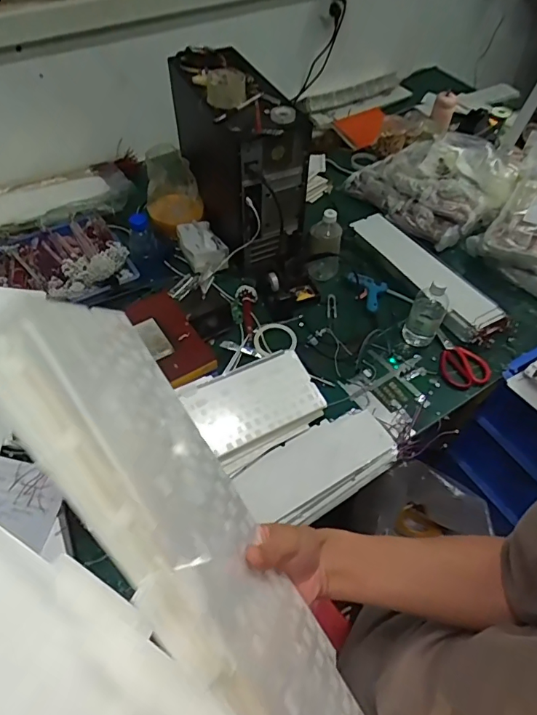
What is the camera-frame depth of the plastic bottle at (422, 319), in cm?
103.3
